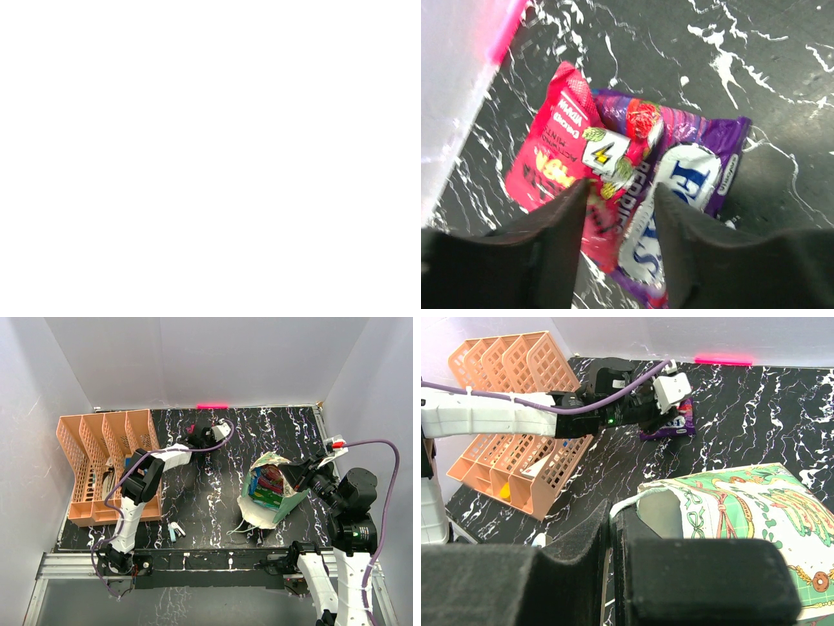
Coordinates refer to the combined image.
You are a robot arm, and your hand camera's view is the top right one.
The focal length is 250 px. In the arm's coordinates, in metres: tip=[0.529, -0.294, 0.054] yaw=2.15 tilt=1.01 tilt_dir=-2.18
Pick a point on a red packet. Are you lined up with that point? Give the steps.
Red packet: at (550, 148)
Spot straight below the gripper: (619, 188)
Offset right in the picture ≈ -0.034 m
Offset up in the picture ≈ 0.023 m
Picture right, in the arm's axes = (cos(yaw), sin(yaw)) = (cos(2.15), sin(2.15)) = (-0.547, 0.837)
Picture up, in the arm's axes = (-sin(yaw), cos(yaw)) = (-0.837, -0.547)
Move = offset right * picture right + offset up * picture up = -0.034 * (-0.547, 0.837) + 0.023 * (-0.837, -0.547) = (-0.001, -0.041) m
Target = tip + move = (0.529, -0.294) + (-0.001, -0.041) = (0.528, -0.335) m
Length of the move = sqrt((-0.001)^2 + (-0.041)^2) = 0.041 m
Lined up (within 0.02 m)? 0.041 >= 0.02, so no
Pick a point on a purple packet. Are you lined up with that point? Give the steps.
Purple packet: at (692, 174)
Spot straight below the gripper: (619, 188)
Offset right in the picture ≈ 0.043 m
Offset up in the picture ≈ 0.009 m
Picture right, in the arm's axes = (cos(yaw), sin(yaw)) = (cos(2.15), sin(2.15)) = (-0.547, 0.837)
Picture up, in the arm's axes = (-sin(yaw), cos(yaw)) = (-0.837, -0.547)
Move = offset right * picture right + offset up * picture up = 0.043 * (-0.547, 0.837) + 0.009 * (-0.837, -0.547) = (-0.031, 0.031) m
Target = tip + move = (0.529, -0.294) + (-0.031, 0.031) = (0.498, -0.263) m
Length of the move = sqrt((-0.031)^2 + 0.031^2) = 0.044 m
Lined up (within 0.02 m)? 0.044 >= 0.02, so no
